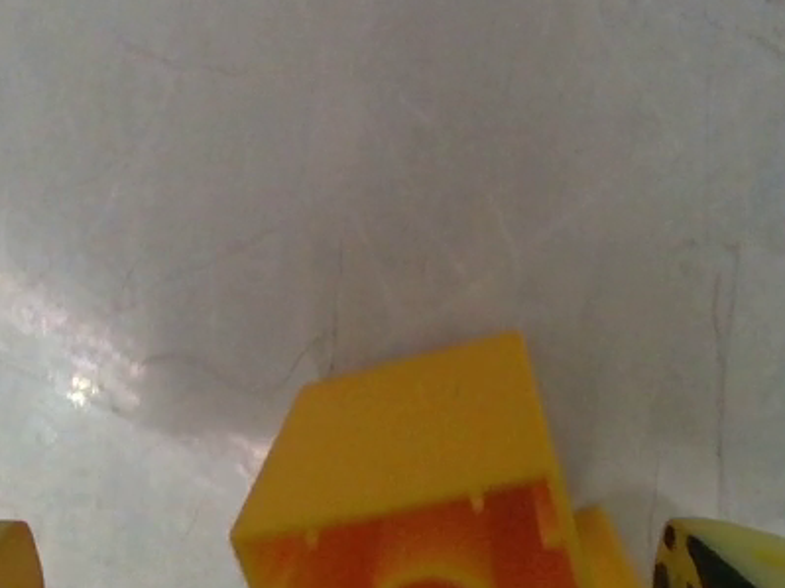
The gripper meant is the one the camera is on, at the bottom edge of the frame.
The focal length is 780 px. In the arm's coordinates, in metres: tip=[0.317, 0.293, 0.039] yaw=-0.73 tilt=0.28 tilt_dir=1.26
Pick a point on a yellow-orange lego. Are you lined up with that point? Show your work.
Yellow-orange lego: at (406, 537)
Where the gripper would land: (345, 561)
Gap right in the image: about 0.008 m
Gap up in the image: about 0.011 m
Image right, in the arm's axes = (cos(yaw), sin(yaw)) = (cos(-0.73), sin(-0.73)) = (0.745, -0.667)
Image up, in the arm's axes = (-sin(yaw), cos(yaw)) = (0.667, 0.745)
Move = gap right * image right + gap up * image up = 0.008 * (0.745, -0.667) + 0.011 * (0.667, 0.745) = (0.013, 0.003) m
New position = tip + move = (0.317, 0.293) + (0.013, 0.003) = (0.330, 0.296) m
Distance to move = sqrt(0.013^2 + 0.003^2) = 0.013 m
Lined up (within 0.02 m)? 0.013 < 0.02, so yes
